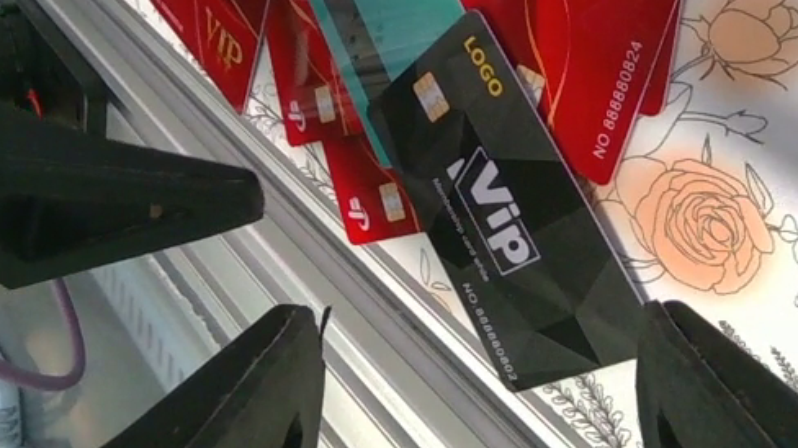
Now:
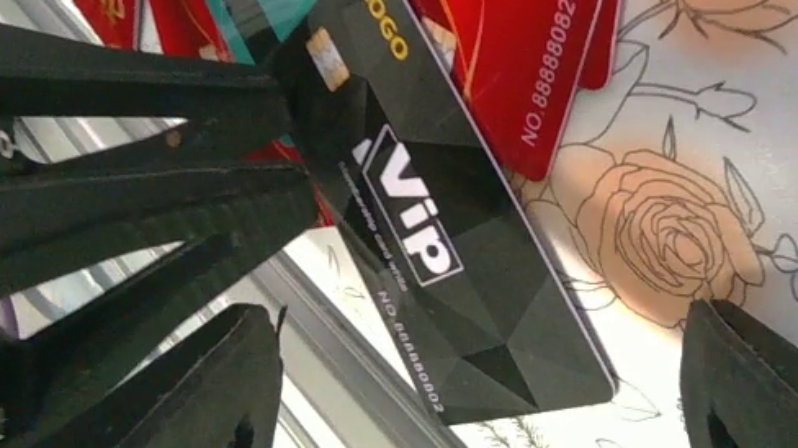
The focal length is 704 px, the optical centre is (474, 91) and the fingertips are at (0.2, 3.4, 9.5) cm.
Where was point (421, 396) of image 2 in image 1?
[497, 369]
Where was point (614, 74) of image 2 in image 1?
[666, 105]
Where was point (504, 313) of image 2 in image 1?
[574, 290]
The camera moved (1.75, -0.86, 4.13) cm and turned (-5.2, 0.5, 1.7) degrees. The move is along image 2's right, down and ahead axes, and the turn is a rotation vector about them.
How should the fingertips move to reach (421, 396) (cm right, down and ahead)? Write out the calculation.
Match in image 1: (497, 369)
Lens distortion: small
Corrected for the turn = (497, 369) rotated by (5.2, -0.5, -1.7) degrees = (497, 297)
Disparity in y = 297 - 396 = -99 px
Pixels from centre = 297 - 91 = 206 px
Depth = (focal length * move down - pixels from centre * move ahead) / disparity = (704 * (-0.86) - 206 * 4.13) / (-99) = (-605.44 - 850.78) / (-99) = -1456.22 / (-99) = 14.7 cm
Right of the camera = (x - centre x) * depth / focal length = (421 - 474) * 14.7 / 704 = -1.1 cm
Down from the camera = (y - centre y) * depth / focal length = (396 - 91) * 14.7 / 704 = 6.4 cm
Offset = (right, down, depth) - fingertips = (-1.1, 6.4, 14.7) - (0.2, 3.4, 9.5) = (-1.3, 3.0, 5.2) cm
If I closed now, would that point be between the fingertips? no
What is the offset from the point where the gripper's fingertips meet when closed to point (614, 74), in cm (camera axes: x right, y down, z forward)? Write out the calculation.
Match in image 1: (666, 105)
Lens distortion: small
Corrected for the turn = (666, 105) rotated by (5.2, -0.5, -1.7) degrees = (659, 35)
Disparity in x = 659 - 614 = 45 px
Pixels from centre = 659 - 474 = 185 px
Depth = (focal length * move right - pixels from centre * move ahead) / disparity = (704 * 1.75 - 185 * 4.13) / 45 = (1232 - 764.05) / 45 = 467.95 / 45 = 10.4 cm
Right of the camera = (x - centre x) * depth / focal length = (614 - 474) * 10.4 / 704 = 2.1 cm
Down from the camera = (y - centre y) * depth / focal length = (74 - 91) * 10.4 / 704 = -0.3 cm
Offset = (right, down, depth) - fingertips = (2.1, -0.3, 10.4) - (0.2, 3.4, 9.5) = (1.9, -3.7, 0.9) cm
If I closed now, would that point be between the fingertips? no
